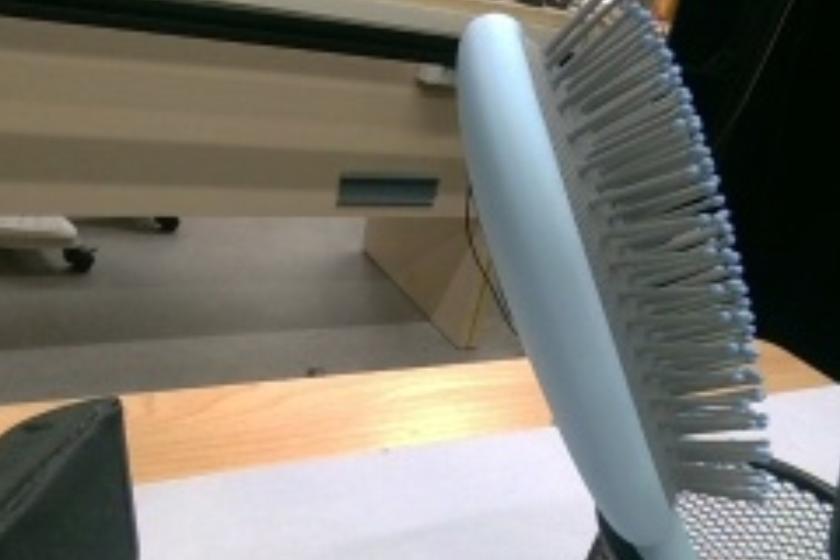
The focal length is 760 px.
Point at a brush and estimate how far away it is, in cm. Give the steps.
Location: (603, 215)
Endpoints: (525, 345), (743, 280)
Apparent size = sqrt((743 - 525)^2 + (345 - 280)^2) = 227 px
Actual size ≈ 4.3 cm
Depth = focal length * actual size / apparent size = 760 * 4.3 / 227 = 14.4 cm
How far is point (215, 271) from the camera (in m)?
1.909
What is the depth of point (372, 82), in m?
1.335
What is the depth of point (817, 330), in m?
1.362
